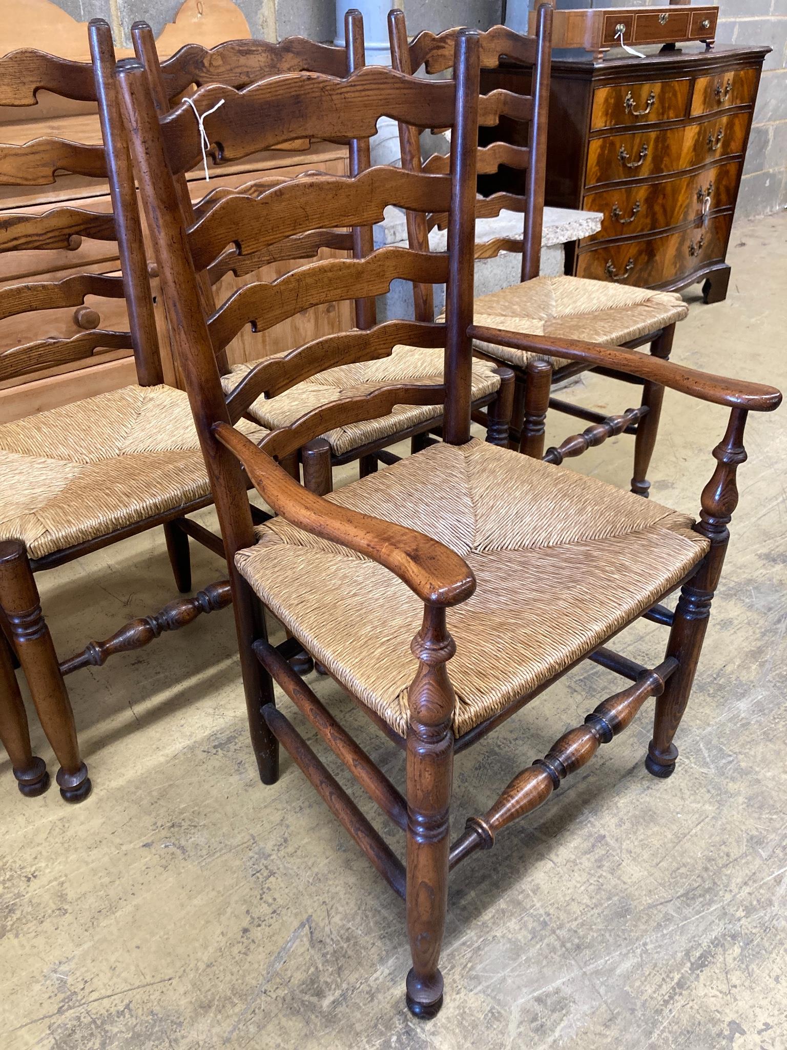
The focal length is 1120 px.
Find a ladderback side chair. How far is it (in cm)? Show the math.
Pixel: (535, 290)
Edges: (401, 13), (644, 491)
Size in pixels = √((644 − 401)² + (491 − 13)²) = 536 px
Real size ≈ 128.7 cm
Depth = focal length × real size / size in pixels = 1120 × 128.7 / 536 = 268.9 cm
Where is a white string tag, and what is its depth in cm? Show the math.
Pixel: (202, 132)
Edges: (190, 99), (206, 182)
Size in pixels = √((206 − 190)² + (182 − 99)²) = 85 px
Real size ≈ 11.9 cm
Depth = focal length × real size / size in pixels = 1120 × 11.9 / 85 = 156.8 cm
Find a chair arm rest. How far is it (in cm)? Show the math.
Pixel: (355, 528)
Edges: (212, 429), (470, 593)
Size in pixels = √((470 − 212)² + (593 − 429)²) = 306 px
Real size ≈ 38.7 cm
Depth = focal length × real size / size in pixels = 1120 × 38.7 / 306 = 141.6 cm
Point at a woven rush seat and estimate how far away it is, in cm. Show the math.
Pixel: (512, 557)
Edges: (265, 603), (705, 540)
Size in pixels = √((705 − 265)² + (603 − 540)²) = 444 px
Real size ≈ 69.6 cm
Depth = focal length × real size / size in pixels = 1120 × 69.6 / 444 = 175.6 cm
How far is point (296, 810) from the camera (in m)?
2.049
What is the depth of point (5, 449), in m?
2.122
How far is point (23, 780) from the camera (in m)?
2.071
